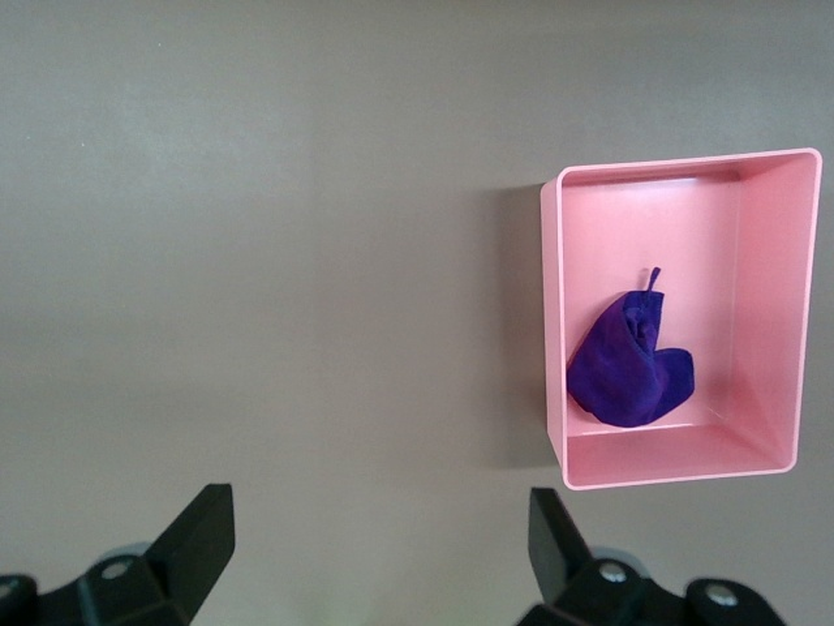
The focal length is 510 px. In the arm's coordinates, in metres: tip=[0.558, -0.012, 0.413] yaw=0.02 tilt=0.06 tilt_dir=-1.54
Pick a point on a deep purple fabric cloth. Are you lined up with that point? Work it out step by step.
Deep purple fabric cloth: at (623, 381)
Going straight down, the gripper lands at: (406, 302)
Error right in the picture ≈ 0.231 m
Error up in the picture ≈ -0.081 m
Picture right, in the arm's axes = (cos(yaw), sin(yaw)) = (cos(0.02), sin(0.02)) = (1.000, 0.020)
Picture up, in the arm's axes = (-sin(yaw), cos(yaw)) = (-0.020, 1.000)
Move = error right × picture right + error up × picture up = 0.231 × (1.000, 0.020) + (-0.081) × (-0.020, 1.000) = (0.233, -0.076) m
Target = tip + move = (0.558, -0.012) + (0.233, -0.076) = (0.791, -0.088) m
Length of the move = √(0.233² + (-0.076)²) = 0.245 m
Lined up (within 0.02 m)? 0.245 ≥ 0.02, so no
